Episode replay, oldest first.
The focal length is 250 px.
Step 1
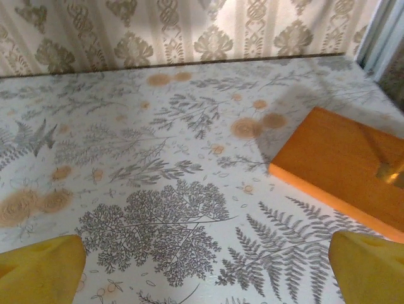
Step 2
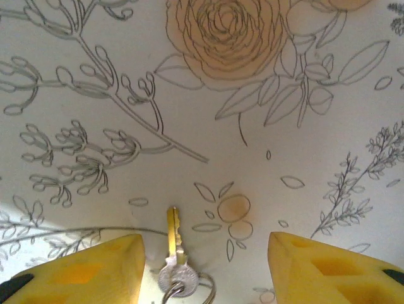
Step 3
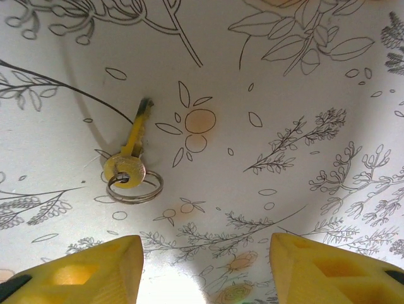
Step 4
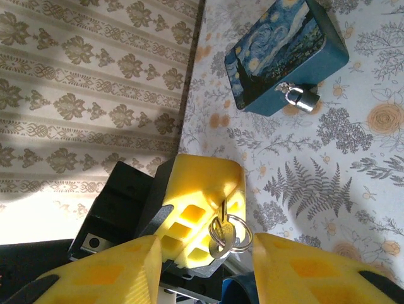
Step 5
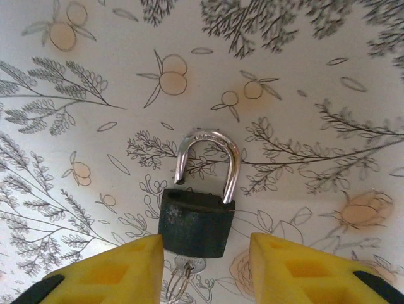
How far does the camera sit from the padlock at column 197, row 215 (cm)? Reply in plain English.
The distance between the lens and the padlock at column 197, row 215 is 10.3cm.

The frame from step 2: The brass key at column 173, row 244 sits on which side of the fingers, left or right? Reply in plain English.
Relative to the gripper, the brass key at column 173, row 244 is on the left.

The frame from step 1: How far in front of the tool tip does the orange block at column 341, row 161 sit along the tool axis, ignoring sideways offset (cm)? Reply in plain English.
Ignoring sideways offset, the orange block at column 341, row 161 is ahead of the fingertips along the tool axis by 16.3cm.

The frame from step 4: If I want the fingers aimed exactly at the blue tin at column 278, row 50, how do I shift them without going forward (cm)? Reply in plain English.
For a straight-on approach to the blue tin at column 278, row 50, shift the end effector 11.5cm right and 5.2cm up.

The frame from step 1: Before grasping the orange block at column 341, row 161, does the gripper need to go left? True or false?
false

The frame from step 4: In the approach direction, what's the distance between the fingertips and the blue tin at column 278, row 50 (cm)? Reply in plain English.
Along where the gripper points, the separation between its tips and the blue tin at column 278, row 50 is 33.6cm.

